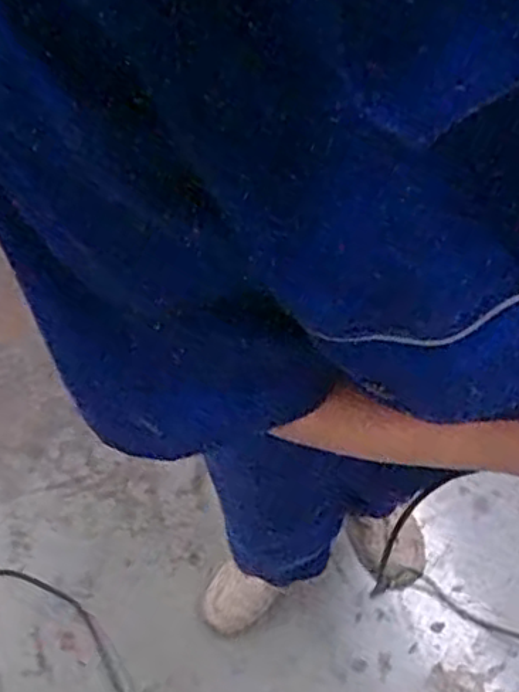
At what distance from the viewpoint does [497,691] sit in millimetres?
1259

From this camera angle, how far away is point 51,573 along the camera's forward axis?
1.322 m

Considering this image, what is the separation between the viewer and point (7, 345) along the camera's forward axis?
1424 mm

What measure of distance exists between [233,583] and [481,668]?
0.431m

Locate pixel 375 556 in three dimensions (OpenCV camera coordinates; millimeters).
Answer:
(196, 357, 1342)

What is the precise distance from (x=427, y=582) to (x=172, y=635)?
439 mm

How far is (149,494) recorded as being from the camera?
1.377 m

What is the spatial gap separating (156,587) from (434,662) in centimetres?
47.6

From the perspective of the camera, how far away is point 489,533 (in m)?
1.379

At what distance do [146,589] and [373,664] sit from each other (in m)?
0.395

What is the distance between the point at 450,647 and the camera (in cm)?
129.6

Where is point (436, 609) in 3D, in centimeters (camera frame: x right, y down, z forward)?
(29.8, 44.3, 132.4)

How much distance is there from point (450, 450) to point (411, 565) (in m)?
0.937

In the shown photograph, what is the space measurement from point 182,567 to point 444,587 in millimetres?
446

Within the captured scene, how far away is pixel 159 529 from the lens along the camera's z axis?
4.433 ft

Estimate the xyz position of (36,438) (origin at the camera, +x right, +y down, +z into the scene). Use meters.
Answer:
(-0.387, 0.163, 1.395)

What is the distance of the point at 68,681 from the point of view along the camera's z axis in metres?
1.247

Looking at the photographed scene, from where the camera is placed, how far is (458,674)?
50.29 inches
